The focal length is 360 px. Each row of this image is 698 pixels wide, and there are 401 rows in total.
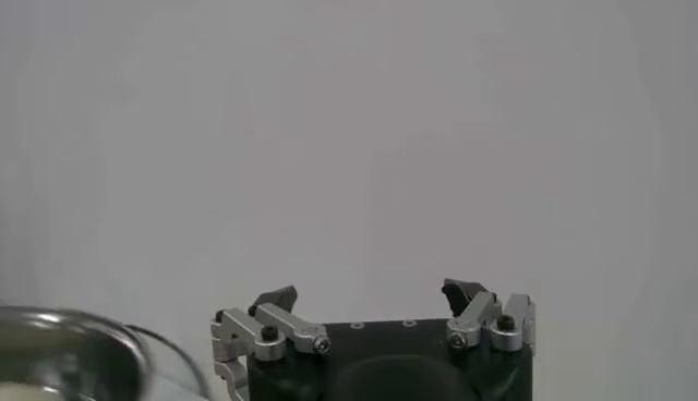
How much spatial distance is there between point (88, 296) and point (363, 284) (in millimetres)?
534

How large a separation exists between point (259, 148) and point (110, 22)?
1.246 feet

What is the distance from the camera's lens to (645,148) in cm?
35.8

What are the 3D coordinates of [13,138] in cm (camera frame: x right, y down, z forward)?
(-67.6, -13.1, 71.5)

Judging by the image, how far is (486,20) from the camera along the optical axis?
15.97 inches

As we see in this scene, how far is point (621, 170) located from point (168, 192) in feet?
2.003

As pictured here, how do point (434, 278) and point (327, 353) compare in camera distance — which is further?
point (434, 278)

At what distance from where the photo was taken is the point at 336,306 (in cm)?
48.5

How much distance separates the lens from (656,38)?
1.151ft

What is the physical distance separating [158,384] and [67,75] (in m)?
0.572

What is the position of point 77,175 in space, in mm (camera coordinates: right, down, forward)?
(-504, -53, 656)

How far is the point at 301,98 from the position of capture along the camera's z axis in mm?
492

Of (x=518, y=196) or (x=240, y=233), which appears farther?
(x=240, y=233)

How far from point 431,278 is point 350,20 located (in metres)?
0.343

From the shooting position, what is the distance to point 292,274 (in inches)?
19.94

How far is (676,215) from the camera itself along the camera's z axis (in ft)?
1.152

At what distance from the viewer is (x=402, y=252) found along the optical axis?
450mm

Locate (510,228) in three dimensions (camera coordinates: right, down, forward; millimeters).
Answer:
(177, 26, 405)

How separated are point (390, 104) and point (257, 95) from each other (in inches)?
7.81

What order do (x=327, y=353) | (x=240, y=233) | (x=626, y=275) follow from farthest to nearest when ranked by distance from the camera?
(x=240, y=233) > (x=626, y=275) > (x=327, y=353)

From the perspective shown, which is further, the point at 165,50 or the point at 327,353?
the point at 165,50

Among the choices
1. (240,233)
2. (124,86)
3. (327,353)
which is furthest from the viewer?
(124,86)

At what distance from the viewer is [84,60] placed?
64.2 cm
